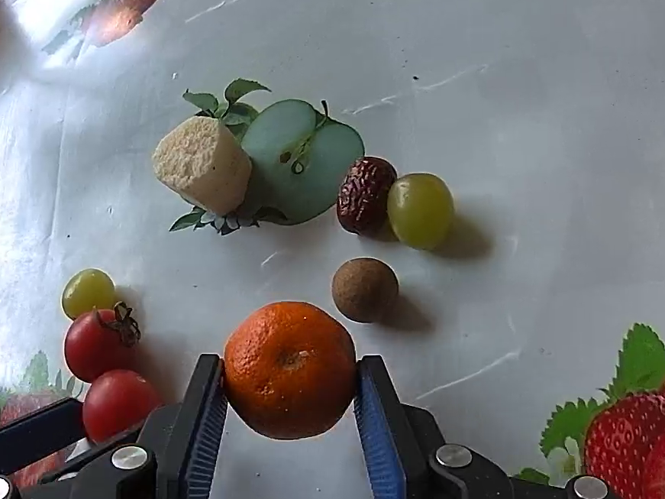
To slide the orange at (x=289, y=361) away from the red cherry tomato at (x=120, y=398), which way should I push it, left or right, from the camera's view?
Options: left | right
right
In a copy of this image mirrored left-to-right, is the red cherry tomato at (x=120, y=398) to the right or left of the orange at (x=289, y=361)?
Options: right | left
right
